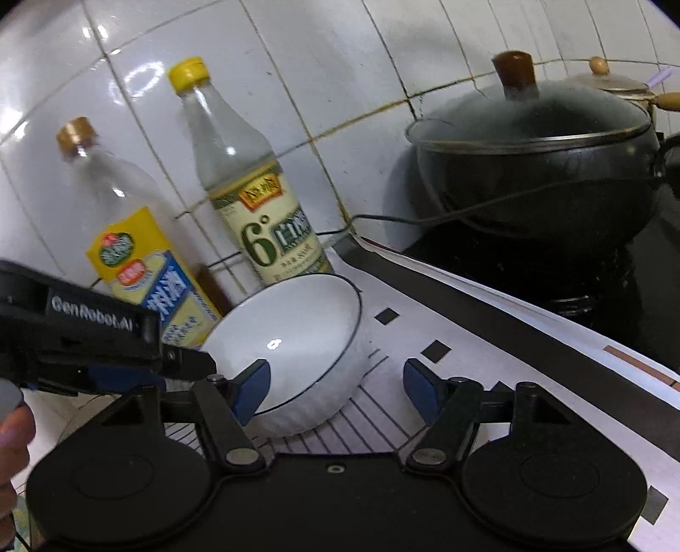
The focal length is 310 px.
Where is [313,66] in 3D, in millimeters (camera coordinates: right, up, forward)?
(-26, 245, 281)

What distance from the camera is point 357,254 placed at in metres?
0.34

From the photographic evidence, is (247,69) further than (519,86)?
Yes

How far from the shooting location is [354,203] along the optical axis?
1.170 ft

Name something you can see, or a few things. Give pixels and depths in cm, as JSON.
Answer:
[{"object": "lidded black pot", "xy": [535, 161], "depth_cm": 16.5}, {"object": "dark stove", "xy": [552, 271], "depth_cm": 21.8}]

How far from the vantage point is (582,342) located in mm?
146

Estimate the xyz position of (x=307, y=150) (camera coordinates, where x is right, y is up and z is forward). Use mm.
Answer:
(-32, 150, 313)

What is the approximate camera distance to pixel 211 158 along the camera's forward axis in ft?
0.68

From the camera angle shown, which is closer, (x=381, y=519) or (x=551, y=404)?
(x=381, y=519)

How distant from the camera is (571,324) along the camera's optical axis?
159 millimetres

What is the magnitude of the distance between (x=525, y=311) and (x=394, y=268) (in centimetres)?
13.5

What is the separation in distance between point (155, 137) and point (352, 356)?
26.5 centimetres

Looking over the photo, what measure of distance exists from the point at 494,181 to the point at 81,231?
36.0 centimetres

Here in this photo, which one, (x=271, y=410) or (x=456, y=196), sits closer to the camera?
(x=271, y=410)

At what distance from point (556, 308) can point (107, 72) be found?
1.477 ft

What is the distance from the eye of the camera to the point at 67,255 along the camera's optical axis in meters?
0.23

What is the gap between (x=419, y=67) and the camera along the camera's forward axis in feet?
1.09

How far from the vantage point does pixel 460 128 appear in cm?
22.0
